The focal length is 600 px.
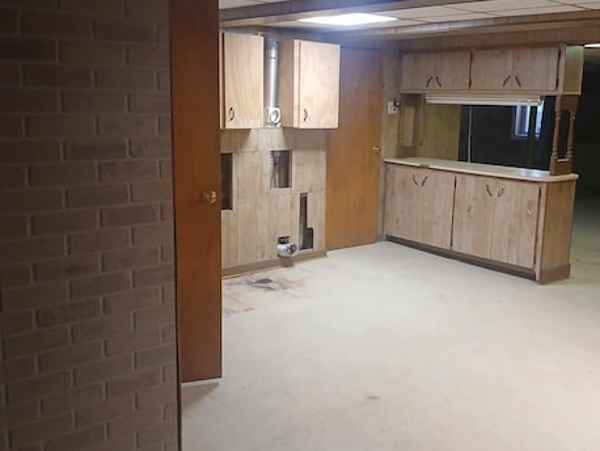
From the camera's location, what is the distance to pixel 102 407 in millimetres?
2229

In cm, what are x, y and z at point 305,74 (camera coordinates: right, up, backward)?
(5, 136, -538)

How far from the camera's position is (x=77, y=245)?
2.08 metres

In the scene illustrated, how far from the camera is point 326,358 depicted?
12.4 feet

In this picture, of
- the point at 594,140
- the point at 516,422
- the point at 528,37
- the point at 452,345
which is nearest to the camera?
the point at 516,422

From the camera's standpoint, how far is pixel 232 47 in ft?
15.8

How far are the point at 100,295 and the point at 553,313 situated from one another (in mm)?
3675

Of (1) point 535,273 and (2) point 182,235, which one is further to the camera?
(1) point 535,273

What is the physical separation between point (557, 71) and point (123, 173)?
4.27m

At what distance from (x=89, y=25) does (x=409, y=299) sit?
353cm

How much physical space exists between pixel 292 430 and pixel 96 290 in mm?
1311

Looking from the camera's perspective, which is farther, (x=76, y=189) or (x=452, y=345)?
(x=452, y=345)

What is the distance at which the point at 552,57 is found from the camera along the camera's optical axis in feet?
16.8

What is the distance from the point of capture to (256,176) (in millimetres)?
5480

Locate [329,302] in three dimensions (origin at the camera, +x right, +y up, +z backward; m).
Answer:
(0.24, -0.60, -4.80)

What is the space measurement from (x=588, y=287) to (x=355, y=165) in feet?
8.30

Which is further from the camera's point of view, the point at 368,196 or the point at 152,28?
the point at 368,196

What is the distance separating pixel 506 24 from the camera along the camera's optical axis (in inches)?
176

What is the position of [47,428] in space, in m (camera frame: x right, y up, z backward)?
(-0.85, -0.68, -2.11)

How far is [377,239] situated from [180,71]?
4.09m

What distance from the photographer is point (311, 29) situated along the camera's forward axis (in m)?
5.63

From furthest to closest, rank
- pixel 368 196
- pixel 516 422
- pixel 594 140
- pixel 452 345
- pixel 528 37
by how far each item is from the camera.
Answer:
pixel 594 140 > pixel 368 196 > pixel 528 37 > pixel 452 345 > pixel 516 422

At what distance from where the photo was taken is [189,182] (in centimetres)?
326
